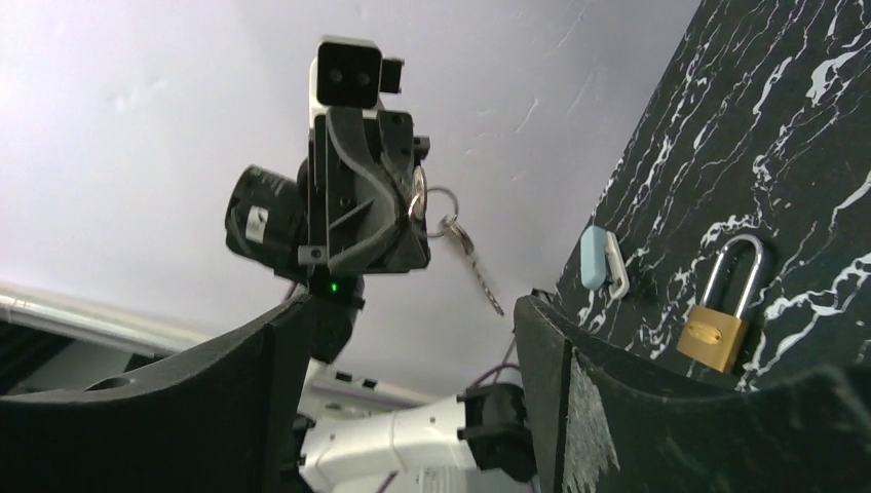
Question: Along the approach vector, what's the offset from the TCP to the brass padlock? Tell me briefly.
Answer: Around 10.1 centimeters to go.

Question: Relative to the gripper, is the brass padlock on the left?
Answer: no

